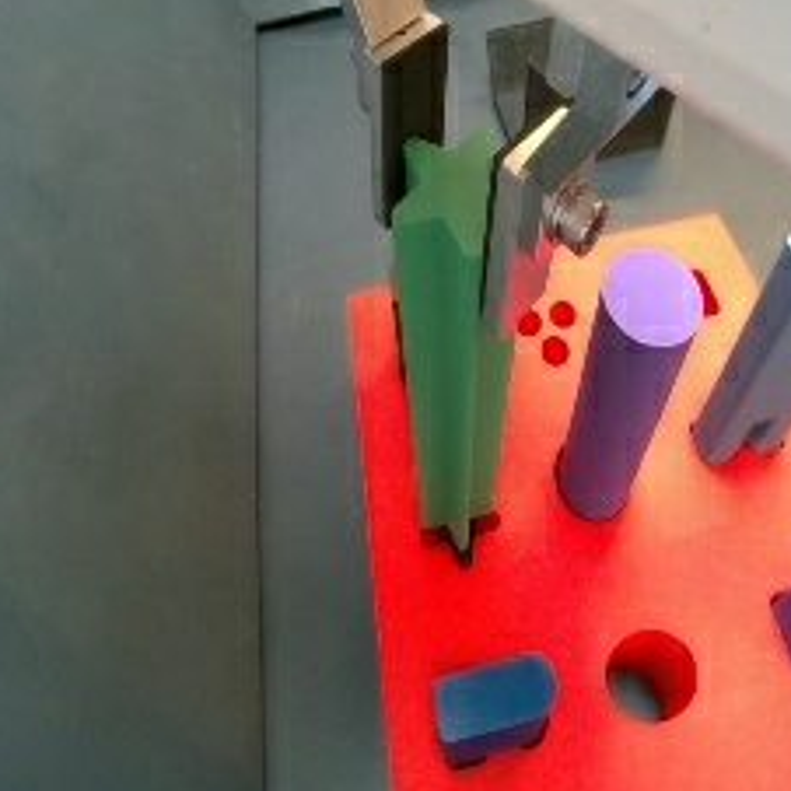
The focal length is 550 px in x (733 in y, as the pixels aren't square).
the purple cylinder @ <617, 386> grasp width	3.0 cm
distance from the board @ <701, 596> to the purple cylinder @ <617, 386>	9.8 cm
